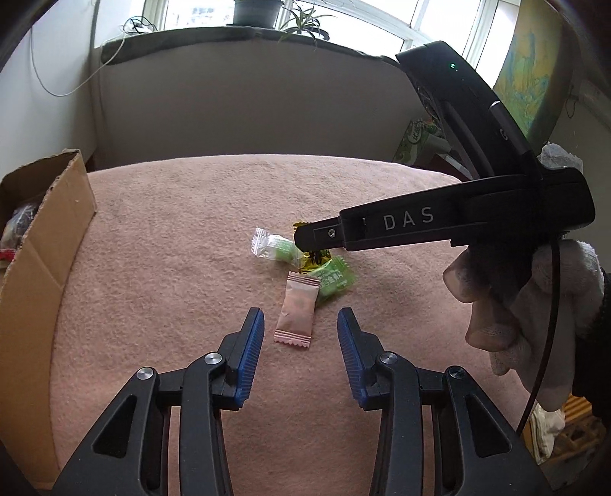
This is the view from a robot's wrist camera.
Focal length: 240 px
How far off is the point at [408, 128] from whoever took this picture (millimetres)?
785 millimetres.
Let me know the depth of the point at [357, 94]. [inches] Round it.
25 inches.
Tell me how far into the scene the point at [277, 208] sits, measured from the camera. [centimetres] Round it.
21 centimetres.
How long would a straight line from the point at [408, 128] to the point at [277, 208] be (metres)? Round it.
0.87 metres.
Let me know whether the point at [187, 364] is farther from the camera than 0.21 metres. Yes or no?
No.
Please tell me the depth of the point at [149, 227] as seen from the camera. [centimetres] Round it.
16 centimetres.
